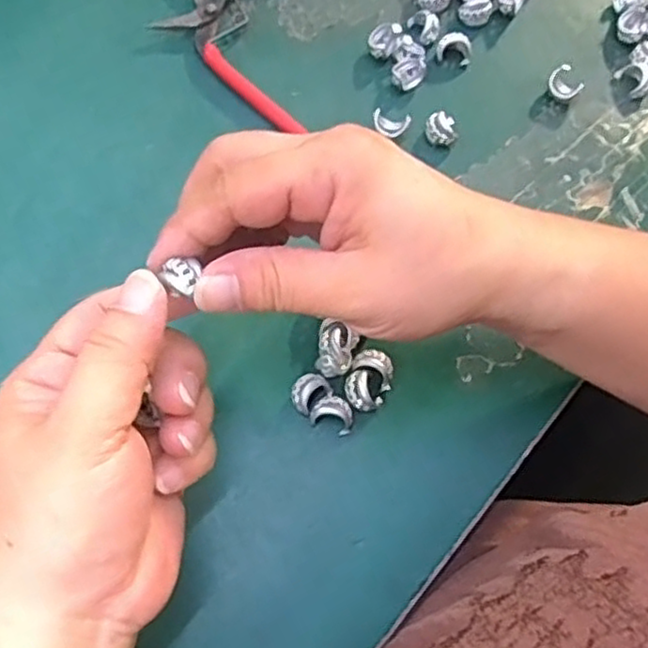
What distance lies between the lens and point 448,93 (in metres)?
0.361

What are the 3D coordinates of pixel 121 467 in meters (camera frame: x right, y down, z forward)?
(-0.058, 0.041, 0.201)

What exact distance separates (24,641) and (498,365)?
0.708ft

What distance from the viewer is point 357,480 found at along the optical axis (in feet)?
0.979

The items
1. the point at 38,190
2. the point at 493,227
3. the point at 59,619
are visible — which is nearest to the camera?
the point at 59,619

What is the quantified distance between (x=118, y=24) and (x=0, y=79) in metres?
0.067

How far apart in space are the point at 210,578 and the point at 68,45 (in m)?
0.274

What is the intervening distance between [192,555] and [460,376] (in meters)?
0.139

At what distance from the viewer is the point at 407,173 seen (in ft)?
0.705

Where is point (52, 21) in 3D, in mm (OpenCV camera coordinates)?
(-143, -159, 365)

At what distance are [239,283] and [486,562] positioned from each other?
0.506ft

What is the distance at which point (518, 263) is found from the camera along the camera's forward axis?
0.734 ft

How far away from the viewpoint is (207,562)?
0.285 meters

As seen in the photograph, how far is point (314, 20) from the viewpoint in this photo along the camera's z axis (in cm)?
37.6

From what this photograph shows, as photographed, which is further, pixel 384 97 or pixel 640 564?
pixel 384 97

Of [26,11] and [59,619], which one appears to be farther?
[26,11]

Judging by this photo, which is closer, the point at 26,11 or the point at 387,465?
the point at 387,465

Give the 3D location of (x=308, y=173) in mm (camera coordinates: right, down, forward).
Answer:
(-5, -46, 214)

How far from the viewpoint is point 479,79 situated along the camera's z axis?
0.367 meters

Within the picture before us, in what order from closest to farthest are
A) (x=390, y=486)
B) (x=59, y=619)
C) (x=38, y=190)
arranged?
1. (x=59, y=619)
2. (x=390, y=486)
3. (x=38, y=190)

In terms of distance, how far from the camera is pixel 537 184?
35.0 centimetres

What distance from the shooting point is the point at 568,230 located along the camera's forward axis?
239mm

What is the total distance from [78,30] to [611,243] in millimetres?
287
